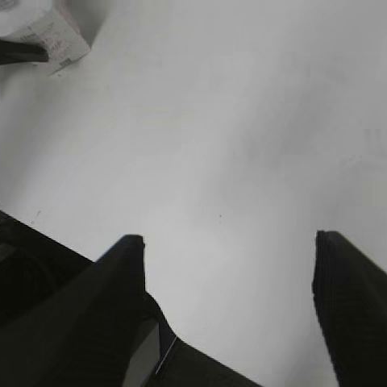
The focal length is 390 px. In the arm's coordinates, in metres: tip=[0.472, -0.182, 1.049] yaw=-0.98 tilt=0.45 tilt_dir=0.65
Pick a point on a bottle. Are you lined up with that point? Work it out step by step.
Bottle: pixel (35, 27)
Spot straight below the gripper: (233, 210)
Error right in the picture: about -0.155 m
Error up in the picture: about 0.149 m
Picture right, in the arm's axes = (cos(yaw), sin(yaw)) = (cos(-0.98), sin(-0.98)) = (0.557, -0.830)
Picture up, in the arm's axes = (-sin(yaw), cos(yaw)) = (0.830, 0.557)
Move = error right * picture right + error up * picture up = -0.155 * (0.557, -0.830) + 0.149 * (0.830, 0.557) = (0.037, 0.212) m
New position = tip + move = (0.472, -0.182) + (0.037, 0.212) = (0.509, 0.030) m
Length of the move = sqrt(0.037^2 + 0.212^2) = 0.215 m
Lined up (within 0.02 m)? 0.215 >= 0.02, so no
